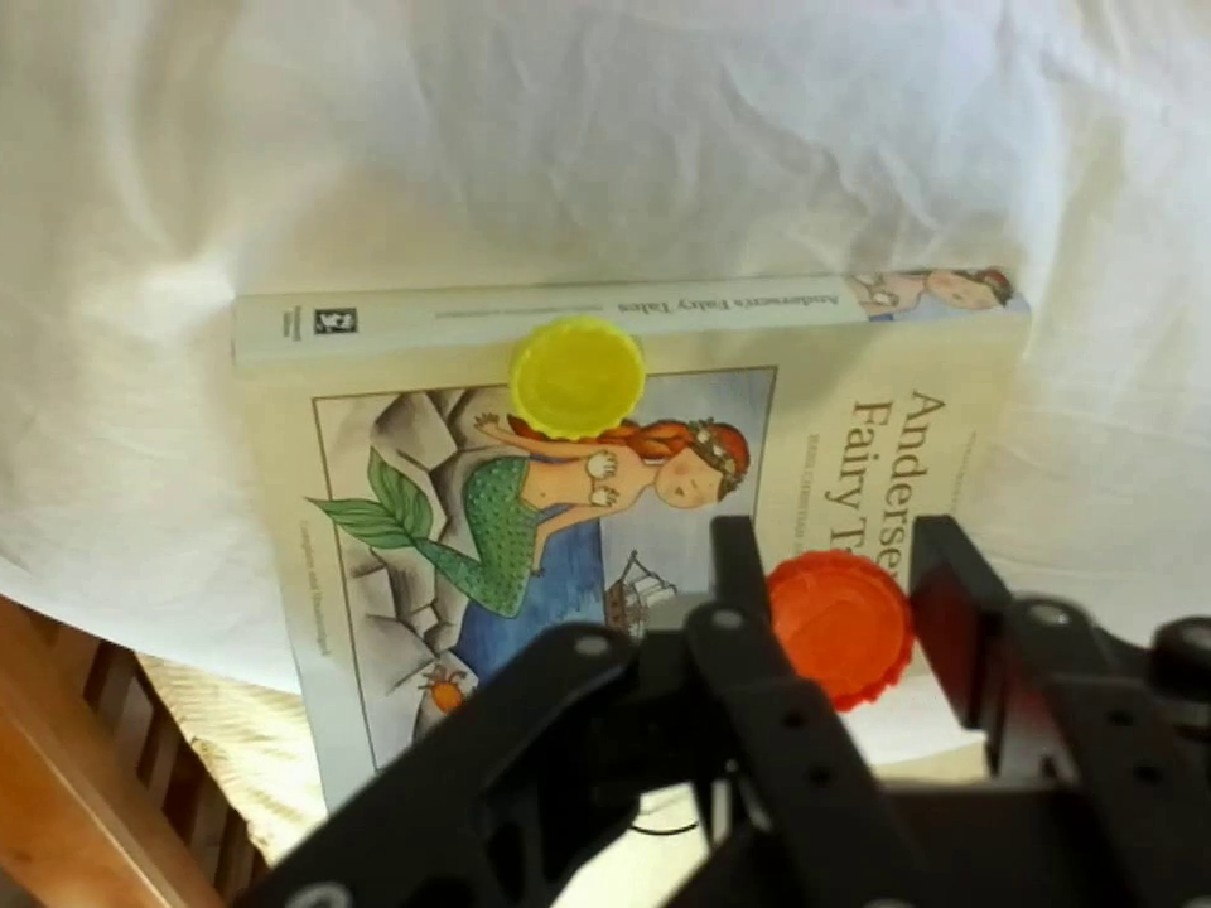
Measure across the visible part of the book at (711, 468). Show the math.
Physical span ≈ 19.8 cm
Opposite edges: (277, 553), (994, 414)
Span in the image = √((994 − 277)² + (553 − 414)²) = 730 px
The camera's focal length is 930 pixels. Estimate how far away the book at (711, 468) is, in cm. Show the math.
Distance = focal length × physical span ÷ span in the image = 930 × 19.8 ÷ 730 = 25.2 cm
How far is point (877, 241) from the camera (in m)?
0.240
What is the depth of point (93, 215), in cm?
18.4
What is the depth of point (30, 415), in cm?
22.5
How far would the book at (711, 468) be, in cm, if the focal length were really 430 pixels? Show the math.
Distance = focal length × physical span ÷ span in the image = 430 × 19.8 ÷ 730 = 11.7 cm
